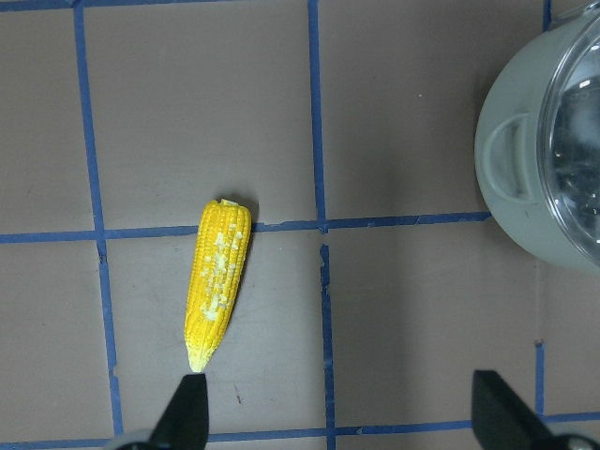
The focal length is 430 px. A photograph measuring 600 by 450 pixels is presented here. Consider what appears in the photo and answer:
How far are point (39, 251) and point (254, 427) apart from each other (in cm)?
30.6

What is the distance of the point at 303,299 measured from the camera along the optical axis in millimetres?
479

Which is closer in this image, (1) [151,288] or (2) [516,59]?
(2) [516,59]

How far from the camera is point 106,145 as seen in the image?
0.457m

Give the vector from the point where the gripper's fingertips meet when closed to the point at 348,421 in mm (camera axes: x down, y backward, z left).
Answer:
(165, -335, -40)

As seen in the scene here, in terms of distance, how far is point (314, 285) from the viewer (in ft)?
1.567

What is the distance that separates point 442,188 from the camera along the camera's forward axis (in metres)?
0.468

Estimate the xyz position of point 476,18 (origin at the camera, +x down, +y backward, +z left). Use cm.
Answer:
(-21.6, -44.9, -18.0)

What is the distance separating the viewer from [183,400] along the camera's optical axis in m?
0.126

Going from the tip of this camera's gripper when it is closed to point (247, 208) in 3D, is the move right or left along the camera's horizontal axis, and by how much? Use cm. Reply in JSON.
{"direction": "left", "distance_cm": 6.8}

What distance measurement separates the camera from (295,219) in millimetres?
469

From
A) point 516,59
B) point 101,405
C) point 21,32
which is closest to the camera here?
point 516,59

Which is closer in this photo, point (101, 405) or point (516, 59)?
point (516, 59)

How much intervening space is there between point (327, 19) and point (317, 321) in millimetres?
320

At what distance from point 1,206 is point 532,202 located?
0.518 metres

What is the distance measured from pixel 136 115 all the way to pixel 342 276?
27.7 centimetres

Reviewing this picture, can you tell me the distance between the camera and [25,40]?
0.444 metres

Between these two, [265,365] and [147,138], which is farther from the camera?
[265,365]

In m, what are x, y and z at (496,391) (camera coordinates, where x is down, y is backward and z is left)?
(0.049, -0.129, -0.057)

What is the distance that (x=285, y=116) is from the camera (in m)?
0.457

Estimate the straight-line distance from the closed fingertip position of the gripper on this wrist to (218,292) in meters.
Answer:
0.287

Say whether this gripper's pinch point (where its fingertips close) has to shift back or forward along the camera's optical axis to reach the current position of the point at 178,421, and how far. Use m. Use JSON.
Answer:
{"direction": "back", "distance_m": 0.045}

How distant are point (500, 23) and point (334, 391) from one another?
433 millimetres

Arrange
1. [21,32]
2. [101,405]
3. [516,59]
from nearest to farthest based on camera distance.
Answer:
[516,59] → [21,32] → [101,405]

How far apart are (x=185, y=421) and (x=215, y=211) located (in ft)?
1.045

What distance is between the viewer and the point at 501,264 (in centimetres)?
47.8

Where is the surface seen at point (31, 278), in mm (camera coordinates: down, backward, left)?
(57, -471, 295)
